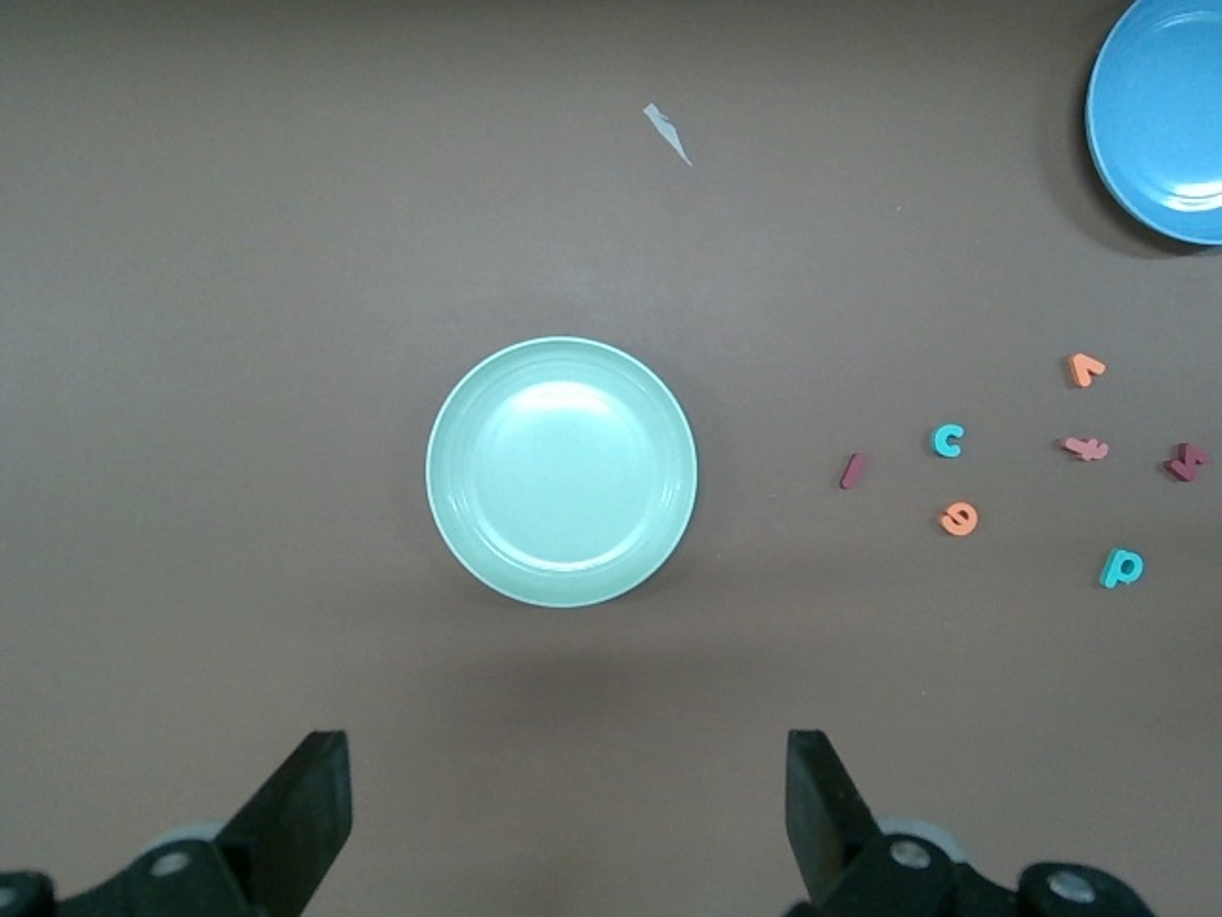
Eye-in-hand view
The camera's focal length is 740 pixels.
**Question:** Any idea how wide the green plate seen at x=560, y=474 is?
[A] 64 cm [B] 116 cm [C] 36 cm [D] 20 cm
**Answer:** [D]

**Question:** How far from the green plate seen at x=560, y=474 is the blue plate seen at x=1161, y=117?
[A] 93 cm [B] 164 cm [C] 52 cm [D] 30 cm
**Answer:** [C]

